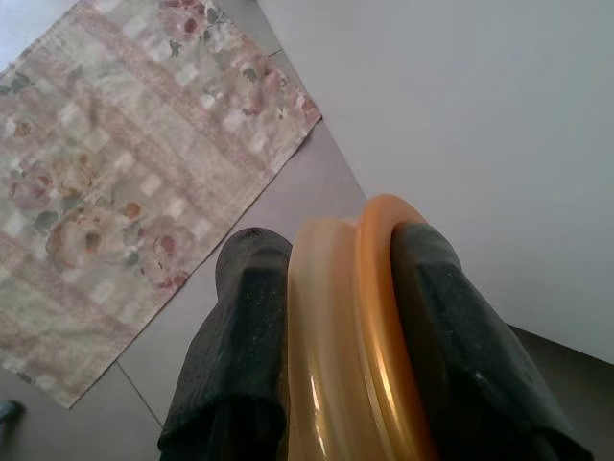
<question>Find the distance between the floral mat at column 116, row 183 and the orange container at column 355, row 327.
A. 620mm
B. 1276mm
C. 890mm
D. 1829mm</question>
<answer>A</answer>
<question>Tell me how far into the scene the floral mat at column 116, row 183 sits, measured from the camera.
A. 601mm
B. 417mm
C. 1245mm
D. 865mm</question>
<answer>A</answer>
<question>How far is pixel column 224, row 200 from where the picture was taken?
A. 634mm
B. 906mm</question>
<answer>A</answer>
<question>Tell me if the orange container at column 355, row 327 is nearer to the camera than 200mm.
A. Yes
B. No</question>
<answer>A</answer>
<question>Depth of pixel column 337, row 319 from the viewer?
A. 137mm
B. 72mm</question>
<answer>B</answer>
